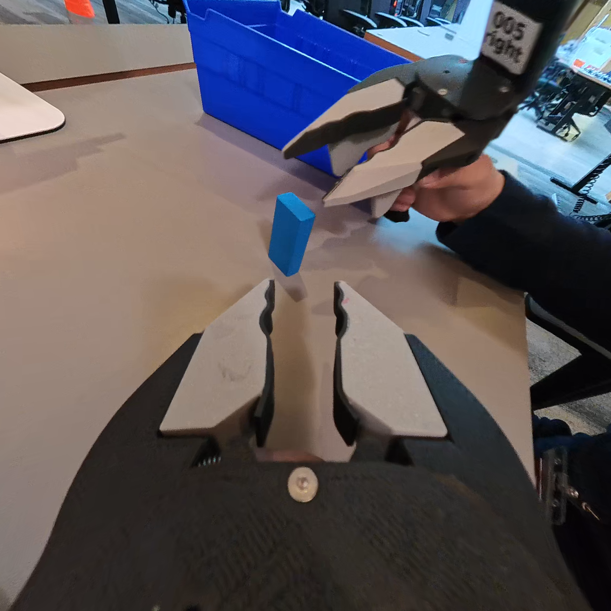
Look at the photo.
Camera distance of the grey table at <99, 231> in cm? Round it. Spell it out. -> twenty centimetres
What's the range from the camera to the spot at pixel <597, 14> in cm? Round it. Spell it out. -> four hundred forty-one centimetres
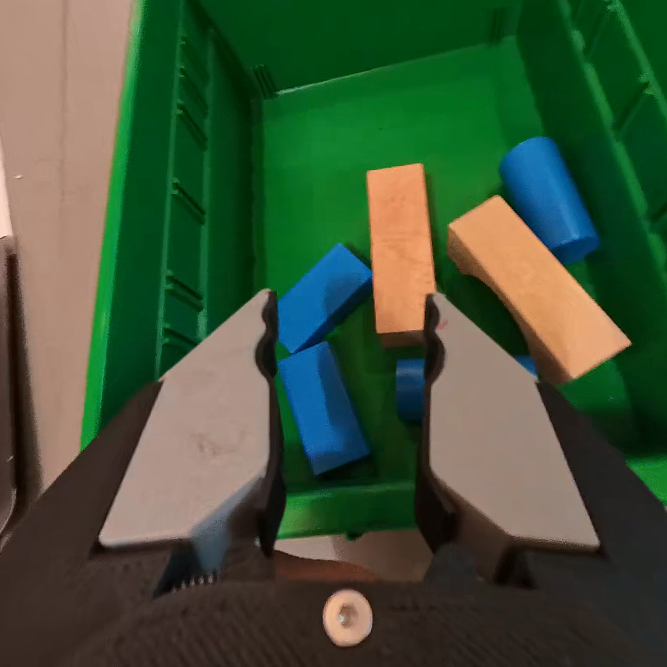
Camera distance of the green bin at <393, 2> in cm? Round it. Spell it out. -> twenty-four centimetres
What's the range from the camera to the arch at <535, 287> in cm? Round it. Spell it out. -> eighteen centimetres
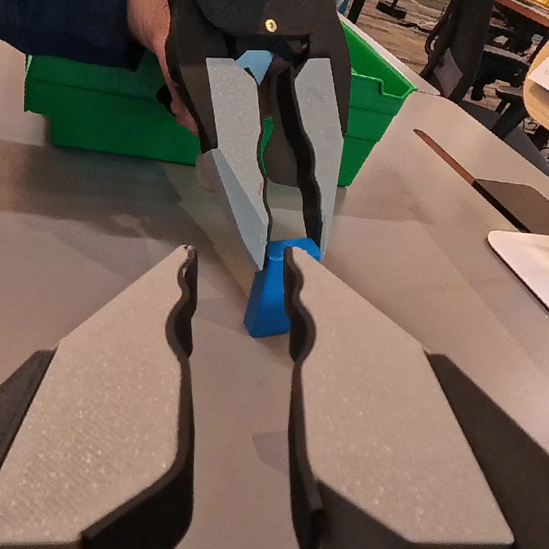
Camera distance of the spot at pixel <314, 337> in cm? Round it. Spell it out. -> ten centimetres
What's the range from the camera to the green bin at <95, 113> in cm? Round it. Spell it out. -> thirty-seven centimetres
